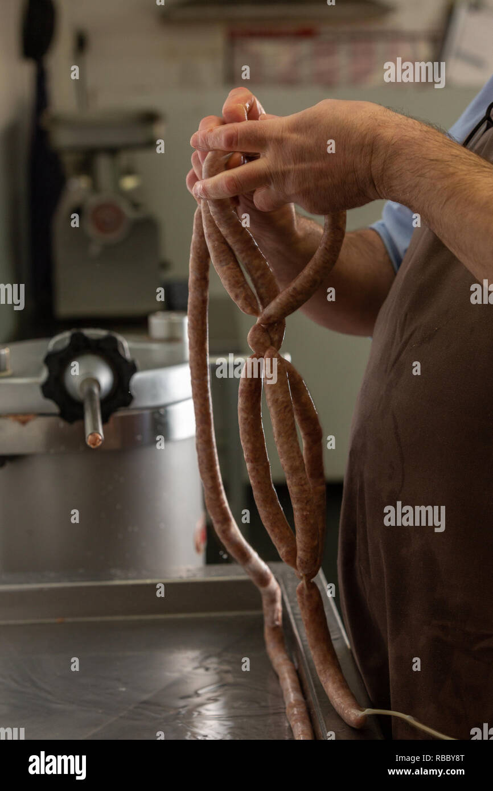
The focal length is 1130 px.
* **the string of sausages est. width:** 12 centimeters.
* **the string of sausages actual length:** 56 centimeters.
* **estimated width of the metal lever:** 2 centimeters.
